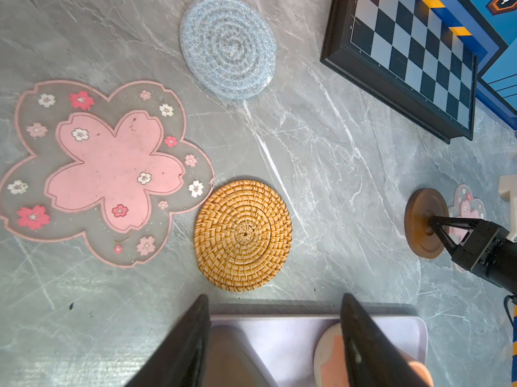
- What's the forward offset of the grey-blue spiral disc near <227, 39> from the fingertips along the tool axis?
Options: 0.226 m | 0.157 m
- 0.226 m
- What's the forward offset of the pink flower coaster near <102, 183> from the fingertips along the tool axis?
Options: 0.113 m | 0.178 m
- 0.113 m
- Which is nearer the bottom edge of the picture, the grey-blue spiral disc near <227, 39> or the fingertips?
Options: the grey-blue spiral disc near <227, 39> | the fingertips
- the fingertips
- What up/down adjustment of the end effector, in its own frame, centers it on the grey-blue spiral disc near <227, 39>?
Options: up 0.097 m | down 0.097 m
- up 0.097 m
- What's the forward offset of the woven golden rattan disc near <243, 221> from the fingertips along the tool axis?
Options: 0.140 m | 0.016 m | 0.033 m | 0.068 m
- 0.140 m
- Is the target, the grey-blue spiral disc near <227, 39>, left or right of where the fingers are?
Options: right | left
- left
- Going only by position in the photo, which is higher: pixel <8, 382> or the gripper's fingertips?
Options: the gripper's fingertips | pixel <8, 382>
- the gripper's fingertips
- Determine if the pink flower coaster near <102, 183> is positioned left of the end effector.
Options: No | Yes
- Yes
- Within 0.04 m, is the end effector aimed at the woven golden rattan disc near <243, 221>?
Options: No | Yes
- No
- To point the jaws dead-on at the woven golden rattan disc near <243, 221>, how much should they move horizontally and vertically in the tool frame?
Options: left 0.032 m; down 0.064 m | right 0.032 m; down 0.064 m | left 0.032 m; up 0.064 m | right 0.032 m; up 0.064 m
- left 0.032 m; down 0.064 m
